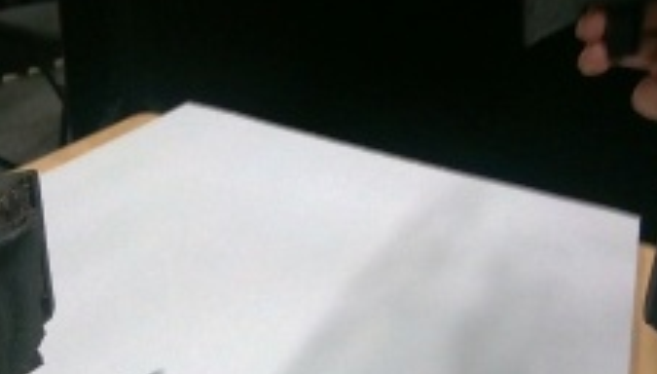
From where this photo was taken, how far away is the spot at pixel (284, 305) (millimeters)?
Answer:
437mm
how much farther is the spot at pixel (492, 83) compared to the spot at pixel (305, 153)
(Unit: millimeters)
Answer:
523mm
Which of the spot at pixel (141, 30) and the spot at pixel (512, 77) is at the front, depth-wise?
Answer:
the spot at pixel (512, 77)
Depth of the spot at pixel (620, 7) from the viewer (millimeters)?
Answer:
305mm
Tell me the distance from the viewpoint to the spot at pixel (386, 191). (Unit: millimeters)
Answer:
598mm
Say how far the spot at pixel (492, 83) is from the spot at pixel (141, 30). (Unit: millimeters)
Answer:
865mm
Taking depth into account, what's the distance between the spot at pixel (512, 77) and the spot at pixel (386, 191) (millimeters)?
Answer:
654mm
